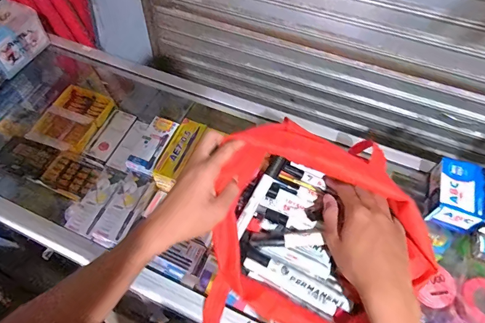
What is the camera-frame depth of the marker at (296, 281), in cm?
42.5
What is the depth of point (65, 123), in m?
0.811
